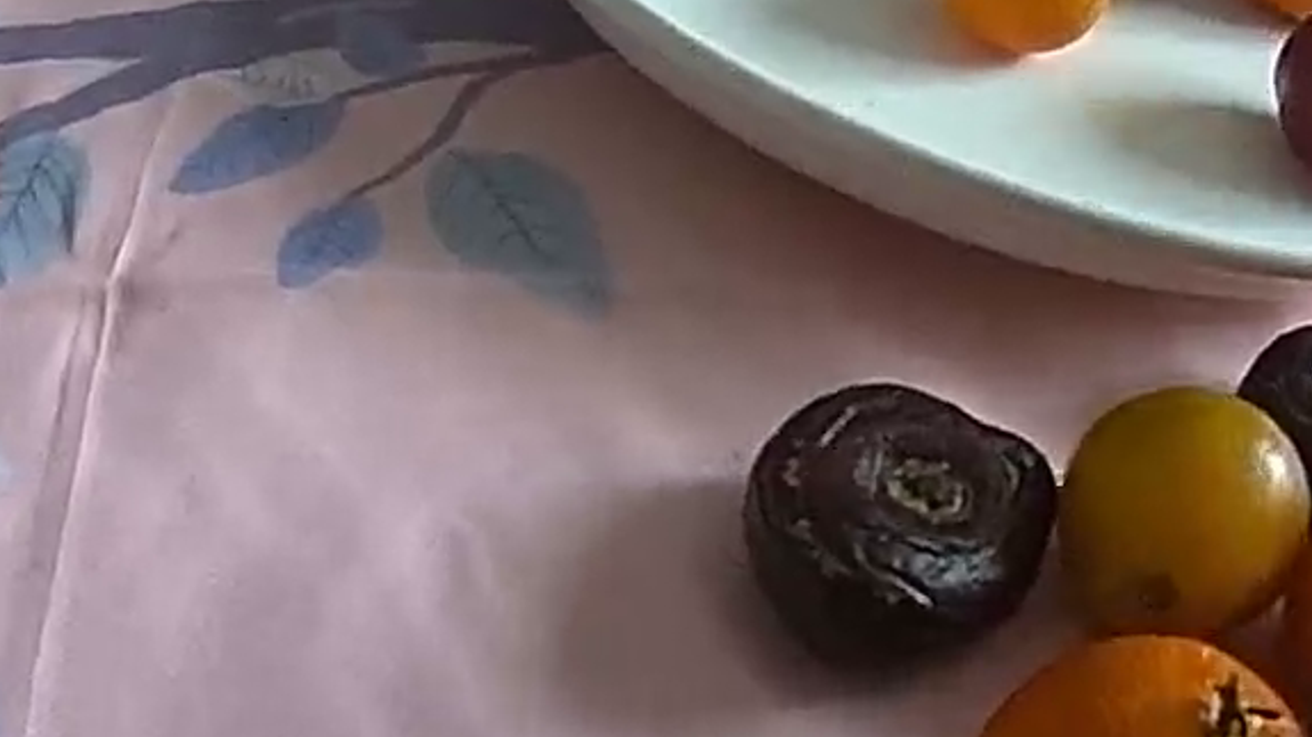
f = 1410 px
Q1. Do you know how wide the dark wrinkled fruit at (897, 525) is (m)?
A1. Approximately 0.040 metres.

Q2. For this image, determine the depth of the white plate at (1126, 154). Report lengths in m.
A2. Approximately 0.264 metres.

